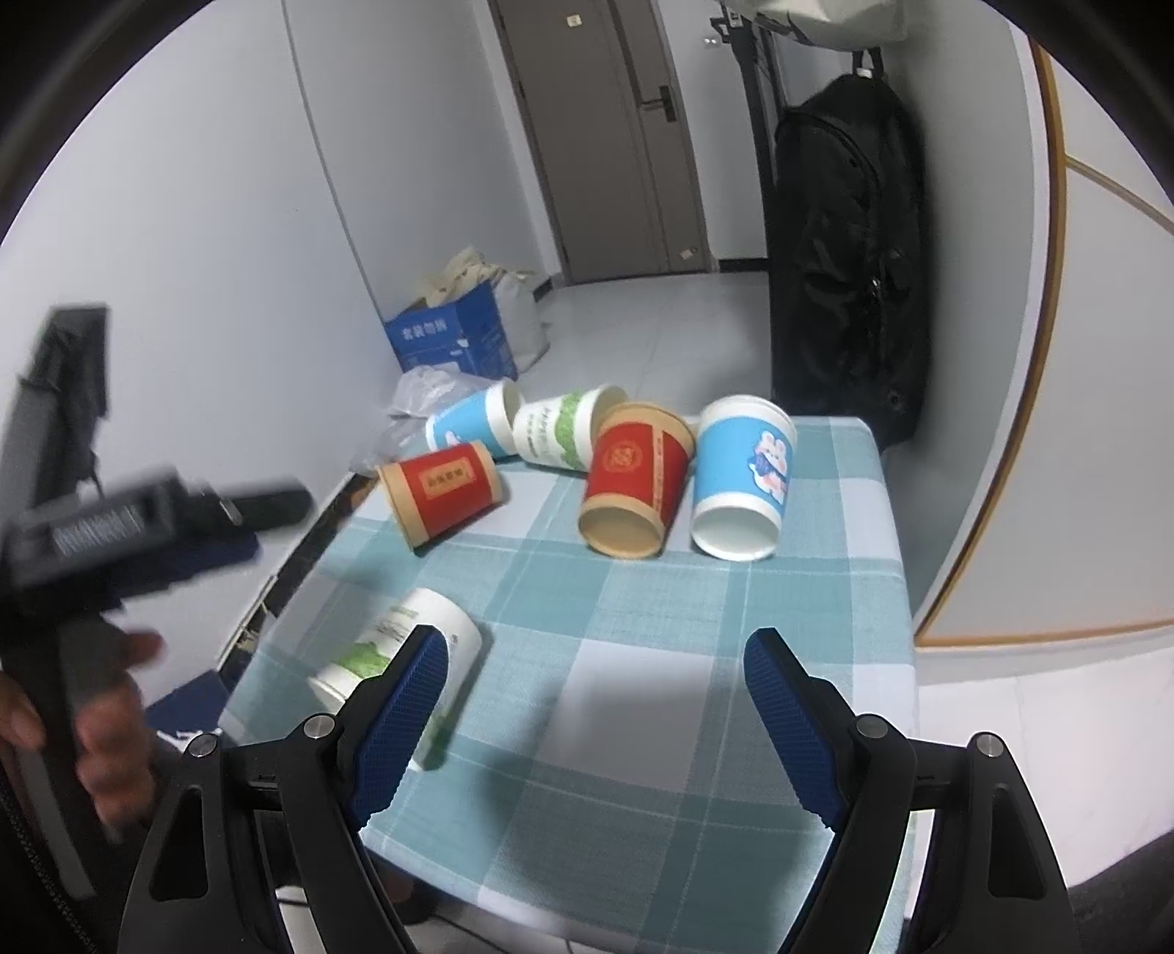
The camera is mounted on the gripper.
If the blue cup at [748, 439] stays put, does the blue cardboard box at [462, 336] need a nudge closer to the camera or farther from the camera to meet it?
Answer:
closer
In this photo, with respect to the blue cup at [748, 439], does the blue cardboard box at [462, 336] appear left or right?
Answer:
left
